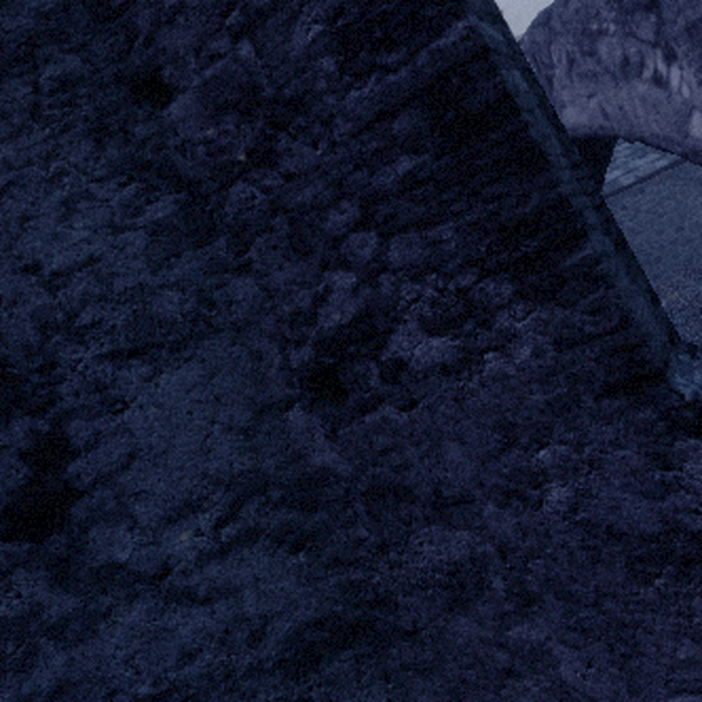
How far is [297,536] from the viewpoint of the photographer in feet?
10.1

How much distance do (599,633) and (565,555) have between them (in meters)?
0.31

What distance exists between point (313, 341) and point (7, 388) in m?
1.32

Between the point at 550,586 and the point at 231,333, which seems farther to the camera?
the point at 231,333

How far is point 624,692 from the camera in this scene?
2696 mm

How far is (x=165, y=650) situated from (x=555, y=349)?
2.03 m

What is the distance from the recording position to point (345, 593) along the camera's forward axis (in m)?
3.11

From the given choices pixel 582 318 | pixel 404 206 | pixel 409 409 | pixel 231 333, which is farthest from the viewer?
pixel 231 333

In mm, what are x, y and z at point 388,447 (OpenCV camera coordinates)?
(147, 377, 2859)

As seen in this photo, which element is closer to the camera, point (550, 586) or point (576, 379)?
point (576, 379)

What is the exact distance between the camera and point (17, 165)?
286 centimetres

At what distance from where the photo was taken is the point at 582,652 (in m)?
2.73

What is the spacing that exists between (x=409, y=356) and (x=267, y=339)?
2.16ft

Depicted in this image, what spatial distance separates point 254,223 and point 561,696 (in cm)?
223

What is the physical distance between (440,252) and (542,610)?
1.42 m

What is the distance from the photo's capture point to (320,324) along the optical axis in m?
2.85

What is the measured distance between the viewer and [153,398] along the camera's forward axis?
297 cm

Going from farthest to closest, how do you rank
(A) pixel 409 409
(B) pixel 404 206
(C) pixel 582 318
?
(A) pixel 409 409 > (B) pixel 404 206 > (C) pixel 582 318

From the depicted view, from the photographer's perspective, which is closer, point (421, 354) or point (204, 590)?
point (421, 354)

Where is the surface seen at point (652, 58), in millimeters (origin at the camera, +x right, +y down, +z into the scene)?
(2345, -2298, 5110)

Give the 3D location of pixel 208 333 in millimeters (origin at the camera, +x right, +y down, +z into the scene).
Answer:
(-638, -94, 2997)

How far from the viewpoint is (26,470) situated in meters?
2.90

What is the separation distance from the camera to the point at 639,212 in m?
17.0
